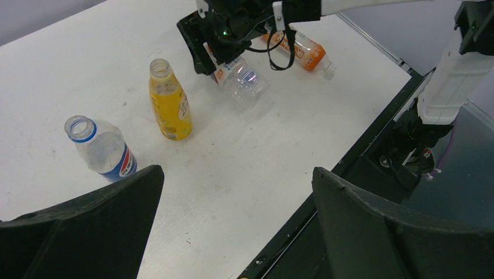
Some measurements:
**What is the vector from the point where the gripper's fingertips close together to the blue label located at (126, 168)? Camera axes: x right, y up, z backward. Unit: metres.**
(-0.182, -0.024, -0.244)

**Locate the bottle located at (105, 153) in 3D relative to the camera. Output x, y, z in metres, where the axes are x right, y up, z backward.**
(-0.183, -0.015, -0.328)

